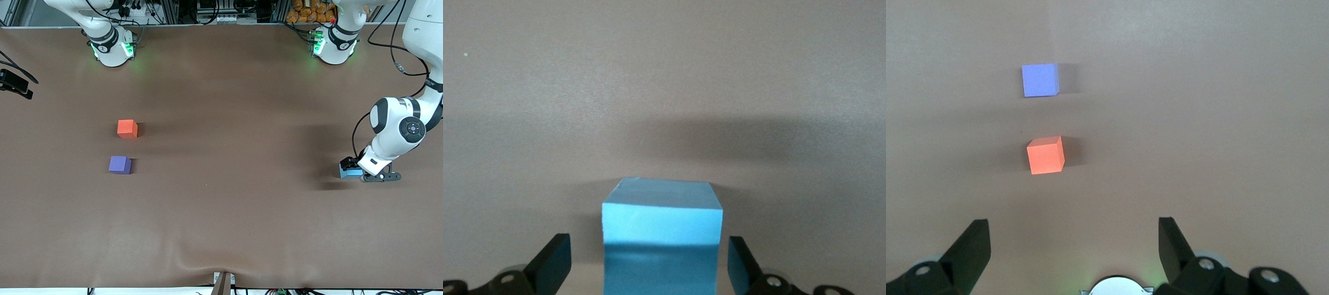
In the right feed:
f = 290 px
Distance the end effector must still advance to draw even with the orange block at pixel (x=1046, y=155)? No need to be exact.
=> about 0.41 metres
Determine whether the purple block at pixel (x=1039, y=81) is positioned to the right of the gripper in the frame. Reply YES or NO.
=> NO
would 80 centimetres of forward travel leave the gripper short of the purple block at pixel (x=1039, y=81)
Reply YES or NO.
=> NO
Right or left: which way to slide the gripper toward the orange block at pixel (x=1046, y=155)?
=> left
